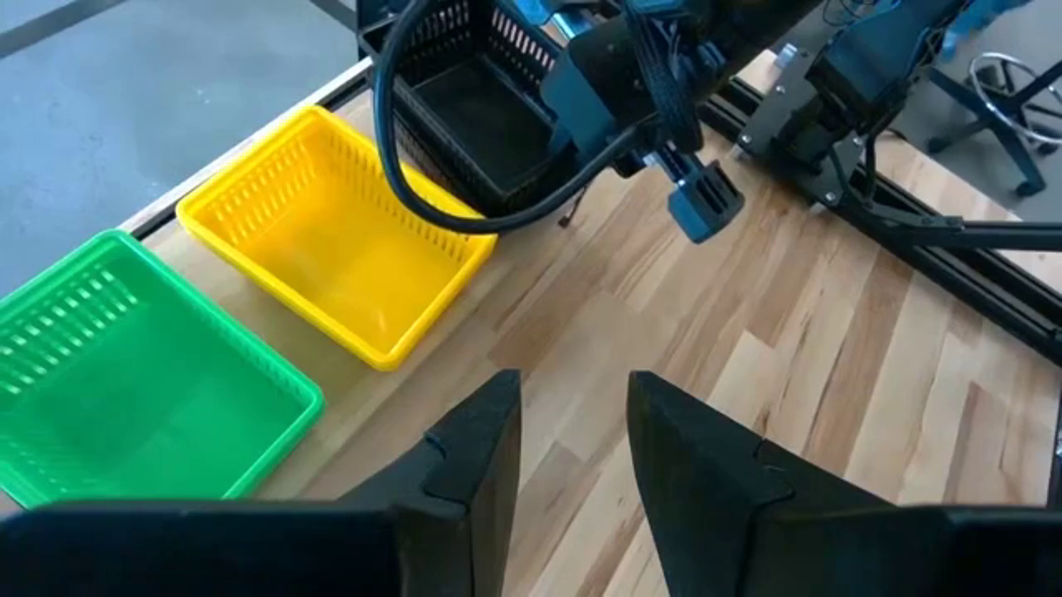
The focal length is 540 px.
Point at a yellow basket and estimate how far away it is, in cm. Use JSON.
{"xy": [332, 232], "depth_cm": 38.4}
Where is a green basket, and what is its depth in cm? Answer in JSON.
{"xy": [135, 382], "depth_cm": 32.1}
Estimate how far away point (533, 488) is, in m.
0.394
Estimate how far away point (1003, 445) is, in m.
0.505
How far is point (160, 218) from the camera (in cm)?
40.1
